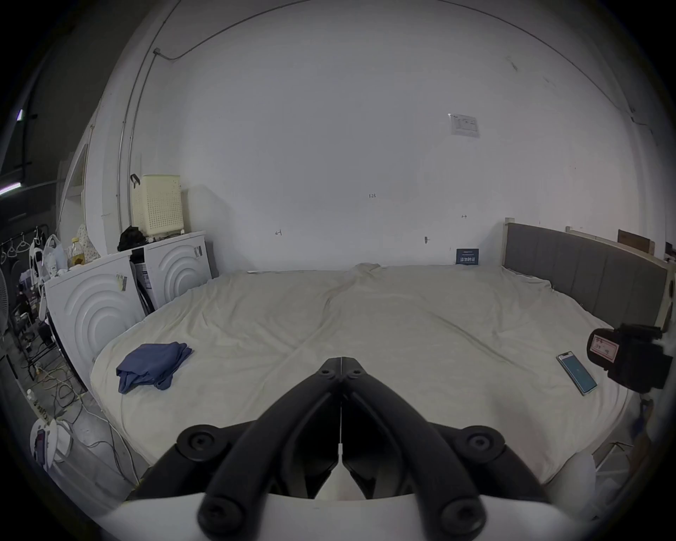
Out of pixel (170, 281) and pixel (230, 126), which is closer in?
Pixel (170, 281)
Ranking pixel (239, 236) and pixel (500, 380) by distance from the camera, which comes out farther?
Pixel (239, 236)
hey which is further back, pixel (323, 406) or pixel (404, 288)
Pixel (404, 288)
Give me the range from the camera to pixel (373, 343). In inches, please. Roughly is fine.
21 in
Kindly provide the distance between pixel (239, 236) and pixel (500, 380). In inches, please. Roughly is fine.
64 in
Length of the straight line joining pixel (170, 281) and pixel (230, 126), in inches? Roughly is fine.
48 in
